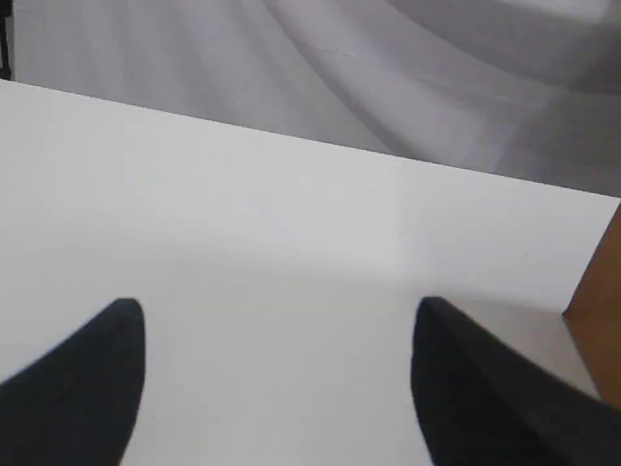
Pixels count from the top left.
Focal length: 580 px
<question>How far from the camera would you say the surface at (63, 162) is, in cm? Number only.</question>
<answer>51.2</answer>
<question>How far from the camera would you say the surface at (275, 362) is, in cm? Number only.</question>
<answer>34.5</answer>
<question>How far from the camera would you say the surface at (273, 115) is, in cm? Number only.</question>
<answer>130.8</answer>
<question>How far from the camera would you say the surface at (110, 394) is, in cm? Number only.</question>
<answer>9.8</answer>
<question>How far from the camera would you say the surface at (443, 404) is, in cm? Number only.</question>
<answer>10.7</answer>
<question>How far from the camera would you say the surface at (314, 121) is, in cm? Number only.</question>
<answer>132.6</answer>
